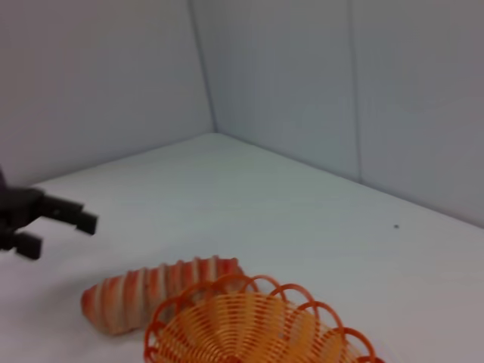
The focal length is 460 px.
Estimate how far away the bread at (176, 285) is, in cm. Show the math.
Physical size ≈ 14.0 cm
Endpoints: (84, 316), (238, 265)
Apparent size = √((238 - 84)² + (316 - 265)²) = 162 px
Distance from the camera = focal length × physical size / apparent size = 460 × 14.0 / 162 = 39.8 cm
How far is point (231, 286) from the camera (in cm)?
39.2
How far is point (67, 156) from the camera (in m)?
0.833
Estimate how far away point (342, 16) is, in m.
0.552
